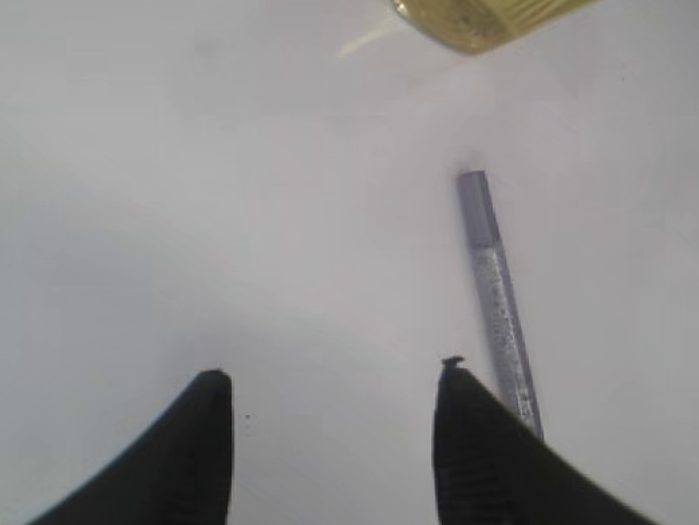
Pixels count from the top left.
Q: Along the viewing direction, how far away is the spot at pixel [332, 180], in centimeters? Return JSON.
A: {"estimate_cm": 27.6}
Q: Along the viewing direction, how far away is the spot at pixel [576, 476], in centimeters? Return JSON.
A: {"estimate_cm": 8.6}
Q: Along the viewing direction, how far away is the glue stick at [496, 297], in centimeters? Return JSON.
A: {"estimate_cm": 29.3}
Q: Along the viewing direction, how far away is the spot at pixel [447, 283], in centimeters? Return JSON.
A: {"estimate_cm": 29.4}
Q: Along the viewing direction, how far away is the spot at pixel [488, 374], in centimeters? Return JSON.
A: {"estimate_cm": 30.2}
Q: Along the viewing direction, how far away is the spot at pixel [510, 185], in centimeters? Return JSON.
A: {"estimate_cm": 30.2}
